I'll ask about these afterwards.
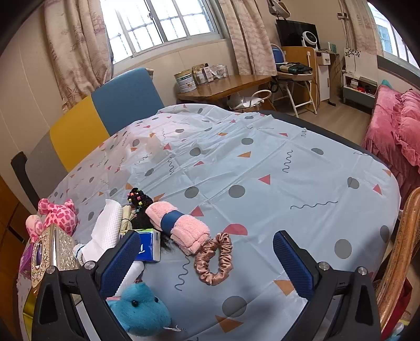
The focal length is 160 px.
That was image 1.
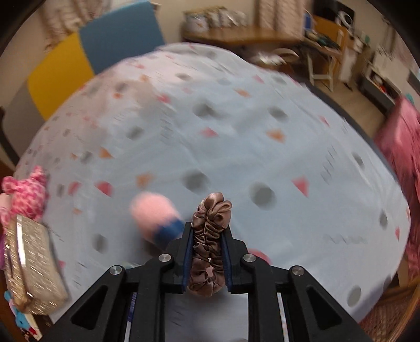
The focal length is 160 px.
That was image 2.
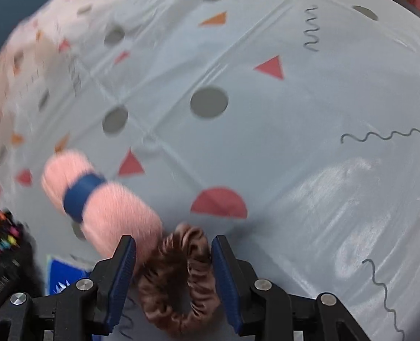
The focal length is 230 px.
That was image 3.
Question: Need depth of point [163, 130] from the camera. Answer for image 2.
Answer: around 27.6 cm

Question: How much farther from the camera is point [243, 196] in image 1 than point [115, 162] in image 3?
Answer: 10.0 cm

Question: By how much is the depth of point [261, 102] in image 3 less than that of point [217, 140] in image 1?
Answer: 27.9 cm

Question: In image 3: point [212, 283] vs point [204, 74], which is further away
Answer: point [204, 74]

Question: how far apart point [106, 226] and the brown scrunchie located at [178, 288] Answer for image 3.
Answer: around 6.5 cm

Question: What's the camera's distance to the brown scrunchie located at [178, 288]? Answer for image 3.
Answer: around 14.0 cm

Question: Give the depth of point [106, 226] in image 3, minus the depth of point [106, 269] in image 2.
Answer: -5.6 cm

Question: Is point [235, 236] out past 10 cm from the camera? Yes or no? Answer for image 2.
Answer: yes

